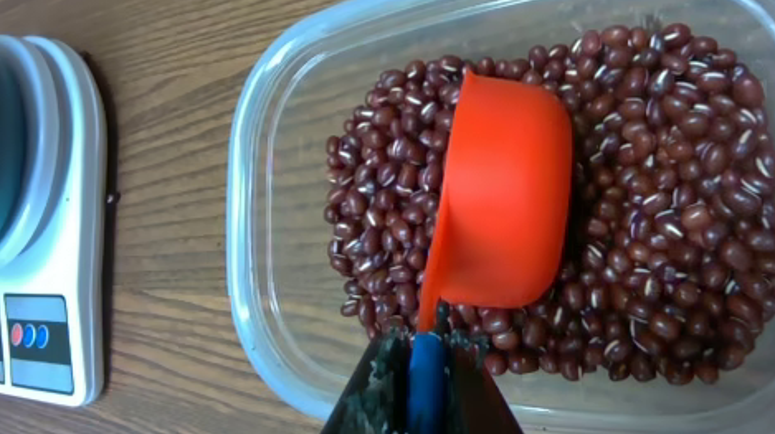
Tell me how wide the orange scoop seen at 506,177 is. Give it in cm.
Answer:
3.0
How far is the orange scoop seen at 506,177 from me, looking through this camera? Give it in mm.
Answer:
121
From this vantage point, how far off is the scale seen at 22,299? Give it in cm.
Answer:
31.2
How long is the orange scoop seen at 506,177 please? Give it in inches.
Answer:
2.2
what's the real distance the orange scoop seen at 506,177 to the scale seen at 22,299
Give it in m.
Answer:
0.331
